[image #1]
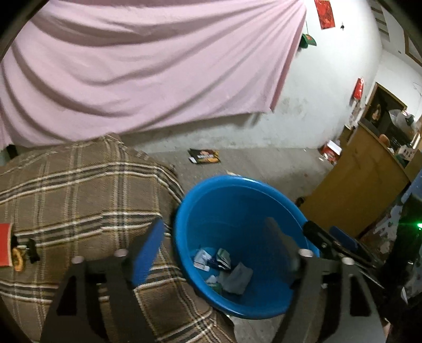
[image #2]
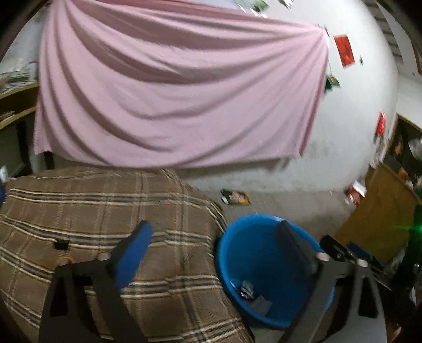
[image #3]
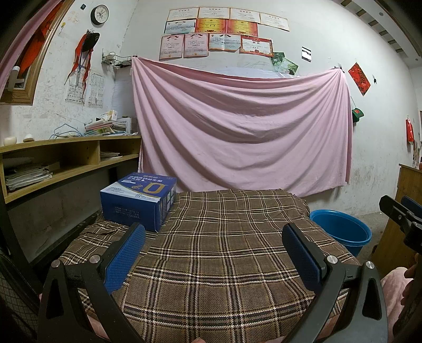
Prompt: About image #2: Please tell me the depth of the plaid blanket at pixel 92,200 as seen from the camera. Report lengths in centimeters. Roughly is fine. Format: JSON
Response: {"result_cm": 20}

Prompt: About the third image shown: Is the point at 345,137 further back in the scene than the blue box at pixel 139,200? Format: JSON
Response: {"result": true}

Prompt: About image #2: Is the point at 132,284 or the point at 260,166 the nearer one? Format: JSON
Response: {"result": "point at 132,284"}

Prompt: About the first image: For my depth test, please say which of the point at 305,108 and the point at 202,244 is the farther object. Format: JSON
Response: {"result": "point at 305,108"}

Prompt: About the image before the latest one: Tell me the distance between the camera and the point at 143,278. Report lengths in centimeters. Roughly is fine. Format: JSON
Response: {"result_cm": 15}

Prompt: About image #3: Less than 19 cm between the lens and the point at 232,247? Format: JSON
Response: {"result": false}

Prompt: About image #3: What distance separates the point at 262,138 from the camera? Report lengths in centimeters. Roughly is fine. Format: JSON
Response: {"result_cm": 112}

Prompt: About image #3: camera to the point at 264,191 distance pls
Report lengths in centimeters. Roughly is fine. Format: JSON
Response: {"result_cm": 54}

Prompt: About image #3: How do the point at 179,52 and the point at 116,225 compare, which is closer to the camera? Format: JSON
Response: {"result": "point at 116,225"}

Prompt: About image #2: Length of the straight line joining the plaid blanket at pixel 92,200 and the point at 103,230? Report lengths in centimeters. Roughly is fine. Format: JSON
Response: {"result_cm": 6}

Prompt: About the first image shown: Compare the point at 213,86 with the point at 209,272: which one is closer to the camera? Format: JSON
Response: {"result": "point at 209,272"}

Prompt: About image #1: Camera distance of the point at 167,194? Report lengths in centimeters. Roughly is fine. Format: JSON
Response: {"result_cm": 22}

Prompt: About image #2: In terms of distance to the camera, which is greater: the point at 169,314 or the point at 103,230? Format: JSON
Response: {"result": "point at 103,230"}

